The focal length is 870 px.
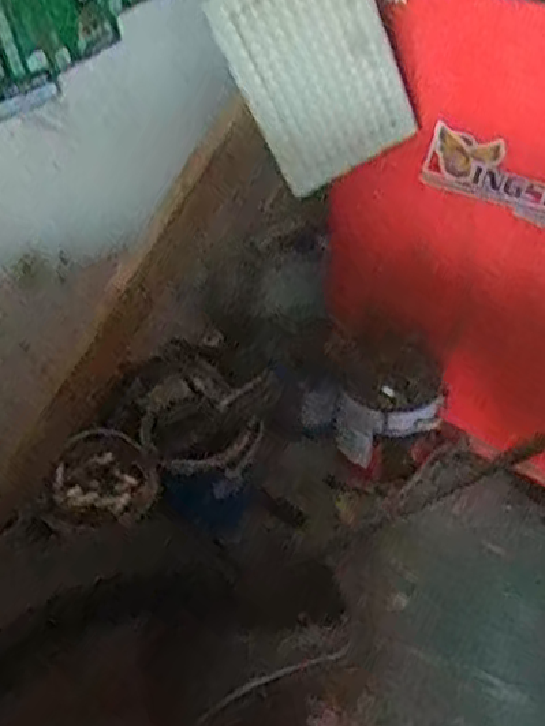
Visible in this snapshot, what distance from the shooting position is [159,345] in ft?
4.490

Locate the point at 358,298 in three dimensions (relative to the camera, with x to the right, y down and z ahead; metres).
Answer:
(0.152, -0.114, 1.528)

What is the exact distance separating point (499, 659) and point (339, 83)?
0.799 meters

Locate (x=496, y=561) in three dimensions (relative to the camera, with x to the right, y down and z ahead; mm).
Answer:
(330, 292, 1265)

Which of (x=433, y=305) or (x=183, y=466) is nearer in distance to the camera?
(x=183, y=466)

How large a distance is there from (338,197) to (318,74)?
27.3cm

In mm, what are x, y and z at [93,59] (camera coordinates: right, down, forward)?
(-230, -391, 1134)

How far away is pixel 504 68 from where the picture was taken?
1162 mm

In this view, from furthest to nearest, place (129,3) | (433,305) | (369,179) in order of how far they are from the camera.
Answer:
(433,305) > (369,179) > (129,3)

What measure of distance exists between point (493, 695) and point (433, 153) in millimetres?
739

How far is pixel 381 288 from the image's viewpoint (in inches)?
59.68

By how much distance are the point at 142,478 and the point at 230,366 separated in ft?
1.117

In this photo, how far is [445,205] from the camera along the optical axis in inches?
50.12

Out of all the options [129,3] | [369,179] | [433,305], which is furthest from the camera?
[433,305]

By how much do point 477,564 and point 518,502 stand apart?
133mm

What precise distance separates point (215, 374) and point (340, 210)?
0.337 meters

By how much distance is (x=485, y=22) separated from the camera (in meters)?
1.088

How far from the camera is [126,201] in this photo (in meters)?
1.227

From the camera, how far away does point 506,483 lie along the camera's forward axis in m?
1.367

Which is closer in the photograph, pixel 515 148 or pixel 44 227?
pixel 44 227

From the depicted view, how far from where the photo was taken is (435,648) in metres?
1.175

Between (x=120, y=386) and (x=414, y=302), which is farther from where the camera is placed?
(x=414, y=302)

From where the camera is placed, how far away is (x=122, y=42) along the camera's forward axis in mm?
1135
